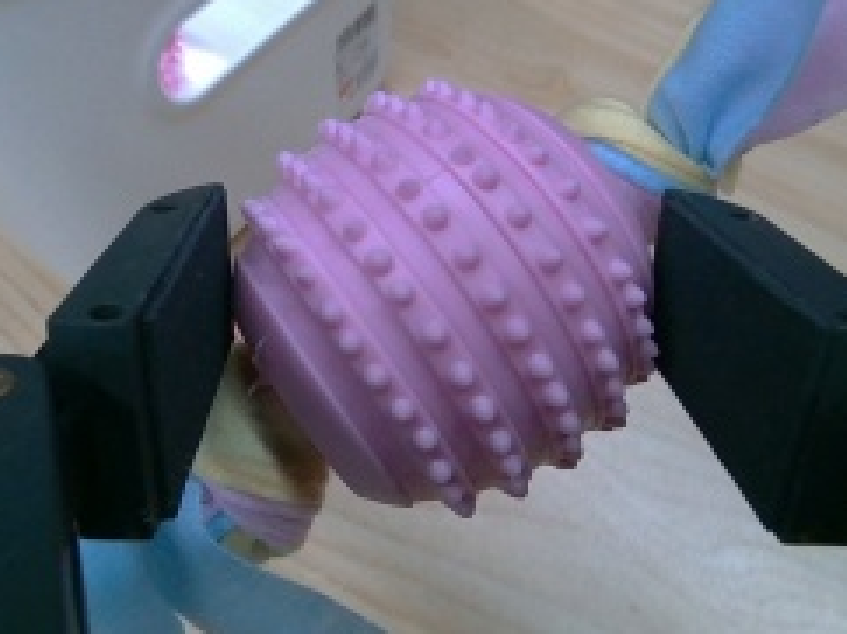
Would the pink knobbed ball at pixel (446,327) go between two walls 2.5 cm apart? No
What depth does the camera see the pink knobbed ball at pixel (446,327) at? Roughly 8.2 cm.
